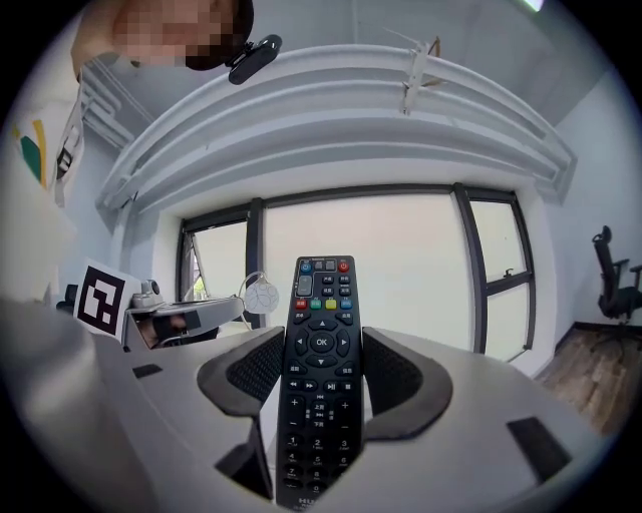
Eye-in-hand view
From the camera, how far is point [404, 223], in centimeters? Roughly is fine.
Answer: 104 centimeters
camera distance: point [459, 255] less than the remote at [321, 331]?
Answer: No
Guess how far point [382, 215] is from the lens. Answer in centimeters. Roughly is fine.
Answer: 107 centimeters
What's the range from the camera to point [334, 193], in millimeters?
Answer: 1078 millimeters
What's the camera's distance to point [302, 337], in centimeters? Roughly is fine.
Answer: 10 centimeters
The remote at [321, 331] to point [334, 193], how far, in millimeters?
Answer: 1108 millimeters
